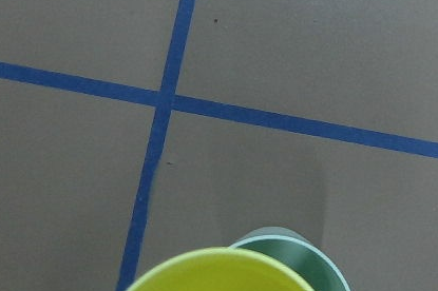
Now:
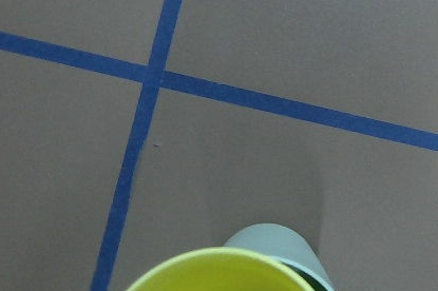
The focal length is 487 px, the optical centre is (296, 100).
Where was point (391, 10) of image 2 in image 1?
[378, 30]
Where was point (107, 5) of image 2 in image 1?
[121, 38]
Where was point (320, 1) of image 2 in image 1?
[313, 25]
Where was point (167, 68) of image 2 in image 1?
[177, 92]
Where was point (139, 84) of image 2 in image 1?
[153, 108]
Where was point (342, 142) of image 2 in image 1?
[340, 153]
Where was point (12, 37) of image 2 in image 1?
[36, 71]
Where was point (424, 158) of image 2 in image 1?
[416, 164]
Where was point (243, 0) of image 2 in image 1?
[243, 28]
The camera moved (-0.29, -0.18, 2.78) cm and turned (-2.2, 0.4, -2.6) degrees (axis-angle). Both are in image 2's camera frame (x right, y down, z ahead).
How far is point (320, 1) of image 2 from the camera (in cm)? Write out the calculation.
In image 1: (313, 25)
Lens distortion: small
With the camera's turn undone = (313, 25) rotated by (2.2, -0.4, 2.6) degrees = (314, 7)
Shift in x = 314 - 320 = -6 px, too small to triangulate
Estimated depth ≈ 29.0 cm
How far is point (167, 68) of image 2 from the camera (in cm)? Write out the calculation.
In image 1: (177, 92)
Lens distortion: small
With the camera's turn undone = (177, 92) rotated by (2.2, -0.4, 2.6) degrees = (174, 68)
Shift in x = 174 - 167 = 7 px, too small to triangulate
Estimated depth ≈ 28.3 cm
